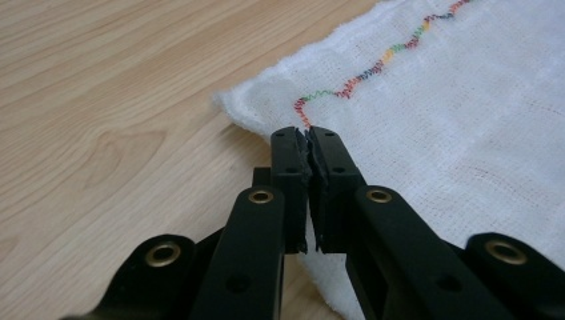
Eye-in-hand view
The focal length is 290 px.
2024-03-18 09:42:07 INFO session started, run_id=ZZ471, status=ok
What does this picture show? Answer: It shows a black gripper at the edge of a white cloth with colorful stitching on a wood-grain surface.
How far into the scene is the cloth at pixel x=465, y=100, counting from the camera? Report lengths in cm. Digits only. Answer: 14.6
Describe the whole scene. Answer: A white cloth with a wavy line of multicolored stitching near its edge lies on a light wood-grain surface. A black two-fingered gripper reaches in from the bottom of the view, with its fingertips close together at the edge of the cloth.
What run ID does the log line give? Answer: The run ID is ZZ471.
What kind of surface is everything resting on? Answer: It is a light brown surface with a wood-grain pattern.
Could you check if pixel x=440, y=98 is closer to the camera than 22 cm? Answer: yes
